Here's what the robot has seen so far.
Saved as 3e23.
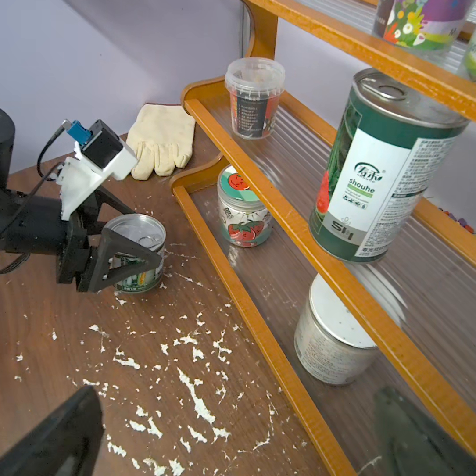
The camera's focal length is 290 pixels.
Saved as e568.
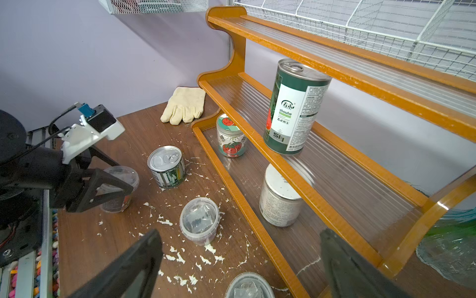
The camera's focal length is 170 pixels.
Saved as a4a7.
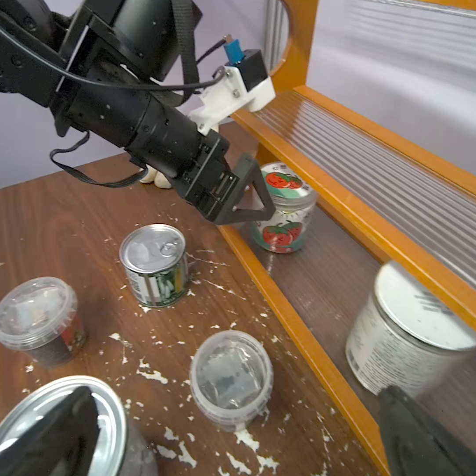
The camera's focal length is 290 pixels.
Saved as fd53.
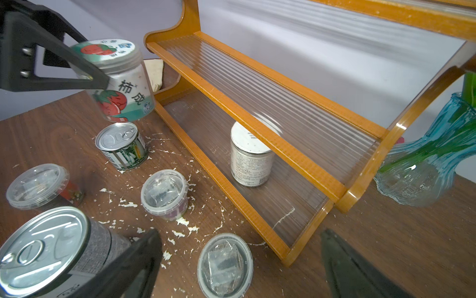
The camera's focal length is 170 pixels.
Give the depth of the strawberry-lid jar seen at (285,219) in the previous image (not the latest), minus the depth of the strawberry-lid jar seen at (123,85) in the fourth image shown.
152 mm
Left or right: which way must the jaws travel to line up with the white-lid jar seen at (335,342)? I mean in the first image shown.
Right
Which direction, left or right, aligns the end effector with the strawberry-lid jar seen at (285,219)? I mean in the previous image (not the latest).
Right
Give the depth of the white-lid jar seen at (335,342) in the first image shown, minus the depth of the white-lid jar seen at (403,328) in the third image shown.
43 mm
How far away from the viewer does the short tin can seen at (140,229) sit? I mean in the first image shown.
Approximately 372 mm
